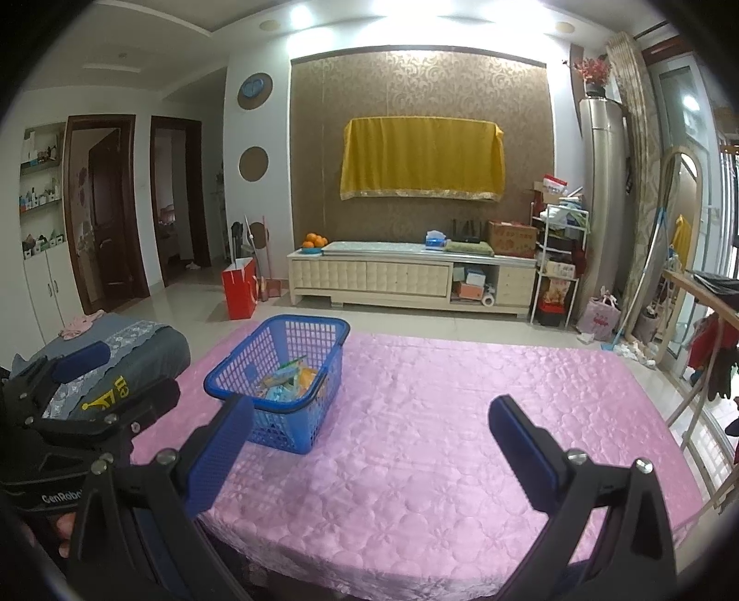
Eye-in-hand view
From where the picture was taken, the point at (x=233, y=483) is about 0.33 m away.
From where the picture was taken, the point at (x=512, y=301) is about 1.74 m away.
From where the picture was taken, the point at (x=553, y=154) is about 1.53 m away.
